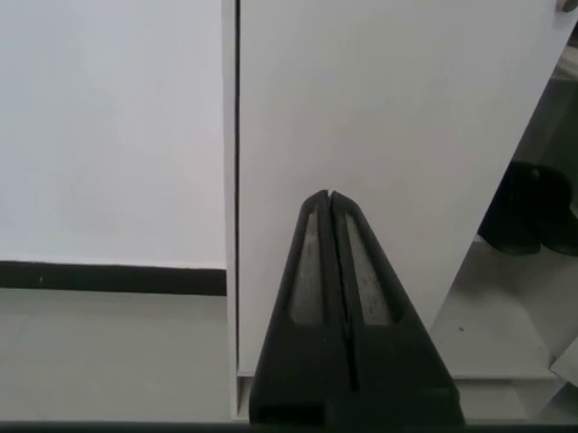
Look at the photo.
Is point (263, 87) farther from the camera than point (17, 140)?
No

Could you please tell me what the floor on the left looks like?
The floor on the left is a plain, light grey surface.

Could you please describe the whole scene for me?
A dark gripper with two tapered fingers points towards a large white panel that looks like an open cabinet door. To the right, part of a pale compartment is visible with dark objects inside. To the left, there is a white wall with a black strip along its base and a light grey floor.

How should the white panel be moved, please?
Gently, by its edge.

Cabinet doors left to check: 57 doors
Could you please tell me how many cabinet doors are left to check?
There are 57 doors left to check.

